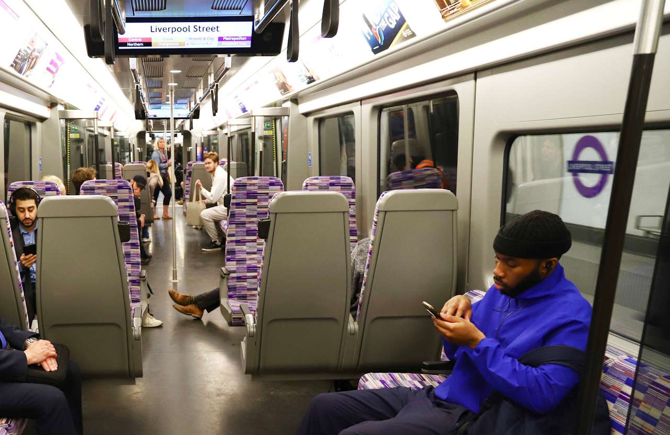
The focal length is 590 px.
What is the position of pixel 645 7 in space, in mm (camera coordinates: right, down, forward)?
(459, -310, 868)

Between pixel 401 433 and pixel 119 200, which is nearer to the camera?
pixel 401 433

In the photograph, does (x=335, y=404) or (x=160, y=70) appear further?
(x=160, y=70)

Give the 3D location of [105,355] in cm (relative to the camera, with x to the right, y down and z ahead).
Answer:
(-117, 70, 299)

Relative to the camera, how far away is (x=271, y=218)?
2.80 meters

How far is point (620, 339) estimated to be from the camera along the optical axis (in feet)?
7.10

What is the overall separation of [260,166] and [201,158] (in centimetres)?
1620

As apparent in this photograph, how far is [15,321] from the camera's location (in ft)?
8.90

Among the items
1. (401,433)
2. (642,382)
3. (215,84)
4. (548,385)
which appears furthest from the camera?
(215,84)

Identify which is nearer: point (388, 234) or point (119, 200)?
point (388, 234)

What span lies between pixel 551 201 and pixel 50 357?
2369 mm

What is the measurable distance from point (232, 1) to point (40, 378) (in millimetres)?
3967

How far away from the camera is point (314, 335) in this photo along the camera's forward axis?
312cm

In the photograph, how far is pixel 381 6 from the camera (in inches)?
159

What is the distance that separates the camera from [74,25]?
6.57 meters

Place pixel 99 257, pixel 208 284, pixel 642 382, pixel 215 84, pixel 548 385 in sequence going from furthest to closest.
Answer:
pixel 215 84 → pixel 208 284 → pixel 99 257 → pixel 548 385 → pixel 642 382

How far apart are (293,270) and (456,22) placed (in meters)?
1.50

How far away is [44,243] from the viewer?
8.79 feet

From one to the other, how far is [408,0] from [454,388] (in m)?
2.35

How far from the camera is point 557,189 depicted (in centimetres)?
275

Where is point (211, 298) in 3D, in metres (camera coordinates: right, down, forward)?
(-1.07, 0.70, 5.10)

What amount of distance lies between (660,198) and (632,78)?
0.49 m

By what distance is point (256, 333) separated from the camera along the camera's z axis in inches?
120
